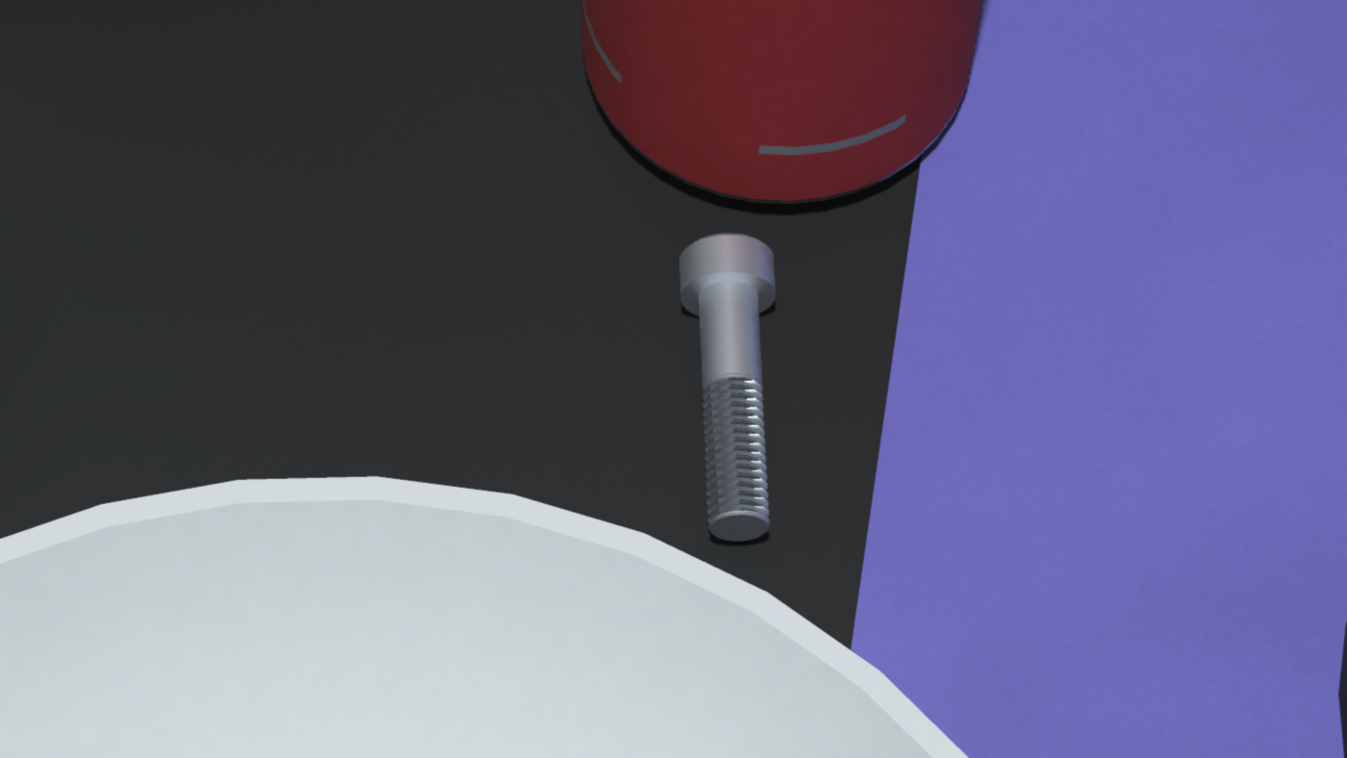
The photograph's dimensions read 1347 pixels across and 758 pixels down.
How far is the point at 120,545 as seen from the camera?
0.46 meters

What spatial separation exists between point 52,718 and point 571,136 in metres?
0.12

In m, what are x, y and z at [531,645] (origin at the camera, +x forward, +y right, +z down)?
(0.468, -0.017, 0.031)

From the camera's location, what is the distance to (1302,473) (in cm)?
51.7

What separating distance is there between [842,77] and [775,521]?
57 mm

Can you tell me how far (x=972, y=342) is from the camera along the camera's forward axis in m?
0.53

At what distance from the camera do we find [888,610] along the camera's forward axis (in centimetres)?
50.6

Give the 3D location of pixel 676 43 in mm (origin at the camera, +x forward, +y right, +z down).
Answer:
(506, 0, -42)

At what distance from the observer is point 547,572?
46.2 cm

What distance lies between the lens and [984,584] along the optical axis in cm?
50.9

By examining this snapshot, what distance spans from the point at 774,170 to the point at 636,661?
86 millimetres

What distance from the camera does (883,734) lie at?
1.476 feet

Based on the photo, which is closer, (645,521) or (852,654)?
(852,654)

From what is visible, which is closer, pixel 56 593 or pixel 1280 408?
pixel 56 593

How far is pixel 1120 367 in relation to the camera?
52.5 centimetres

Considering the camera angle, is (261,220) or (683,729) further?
(261,220)

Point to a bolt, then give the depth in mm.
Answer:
(731, 375), 512 mm
